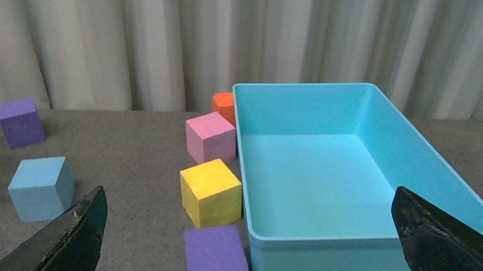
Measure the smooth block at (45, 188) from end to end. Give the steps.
Physical size ~ 8.3 cm
Edge pixels: (9, 192), (73, 186)
Size in pixels = sqrt((73 - 9)**2 + (192 - 186)**2) = 64 px
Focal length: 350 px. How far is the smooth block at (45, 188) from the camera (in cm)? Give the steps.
Depth = focal length * physical size / size in pixels = 350 * 8.3 / 64 = 45.4 cm
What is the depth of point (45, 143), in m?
0.62
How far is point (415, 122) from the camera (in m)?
0.69
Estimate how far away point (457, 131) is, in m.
0.66
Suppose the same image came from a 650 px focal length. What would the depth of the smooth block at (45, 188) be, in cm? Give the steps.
Depth = focal length * physical size / size in pixels = 650 * 8.3 / 64 = 84.3 cm
